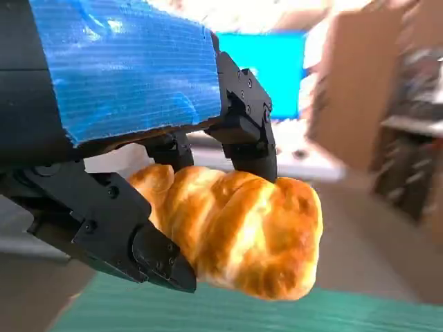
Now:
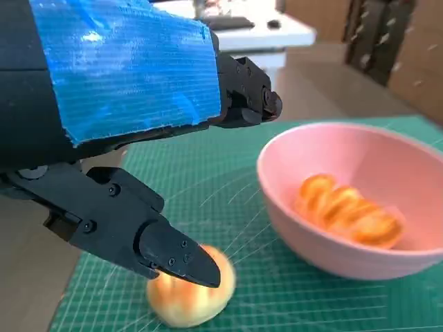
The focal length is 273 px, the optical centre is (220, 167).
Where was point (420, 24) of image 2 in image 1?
out of view
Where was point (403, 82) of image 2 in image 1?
[440, 227]
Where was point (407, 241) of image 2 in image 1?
out of view
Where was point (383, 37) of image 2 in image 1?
[412, 177]
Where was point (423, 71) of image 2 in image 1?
out of view
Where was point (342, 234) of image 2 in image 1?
out of view
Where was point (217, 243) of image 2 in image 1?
out of view
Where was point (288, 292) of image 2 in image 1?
out of view
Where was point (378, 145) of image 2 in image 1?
out of view
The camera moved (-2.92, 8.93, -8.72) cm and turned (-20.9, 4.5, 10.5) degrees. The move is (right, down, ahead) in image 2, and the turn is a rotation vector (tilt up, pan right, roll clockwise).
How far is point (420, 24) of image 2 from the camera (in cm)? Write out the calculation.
Same point in image 1: out of view, so can't triangulate
Depth by eye ≈ 201.4 cm
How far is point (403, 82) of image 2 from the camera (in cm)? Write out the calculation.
Same point in image 1: (440, 227)
Lens distortion: small
Without the rotation = (440, 227) rotated by (20.9, -4.5, -10.5) degrees = (407, 89)
Parallax in y = 89 - 82 = 7 px, too small to triangulate
Depth by eye ≈ 220.1 cm
